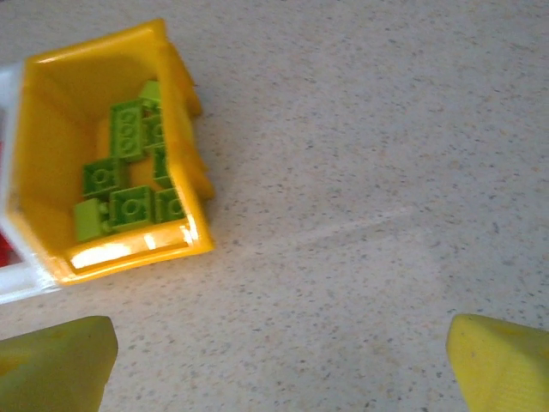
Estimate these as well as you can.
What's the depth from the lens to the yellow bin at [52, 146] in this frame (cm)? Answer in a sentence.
The distance between the lens and the yellow bin at [52, 146] is 27.0 centimetres.
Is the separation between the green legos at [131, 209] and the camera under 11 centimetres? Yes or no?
no
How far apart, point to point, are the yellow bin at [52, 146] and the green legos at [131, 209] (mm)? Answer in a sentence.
The actual distance between the yellow bin at [52, 146] and the green legos at [131, 209] is close to 83 millimetres.
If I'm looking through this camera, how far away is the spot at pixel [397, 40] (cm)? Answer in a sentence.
From the viewpoint of this photo, the spot at pixel [397, 40] is 31.2 centimetres away.
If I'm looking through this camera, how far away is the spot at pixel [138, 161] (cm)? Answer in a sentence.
The spot at pixel [138, 161] sits 30.5 centimetres from the camera.
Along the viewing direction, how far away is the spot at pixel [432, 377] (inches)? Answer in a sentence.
In camera coordinates, the spot at pixel [432, 377] has a depth of 8.3 inches.
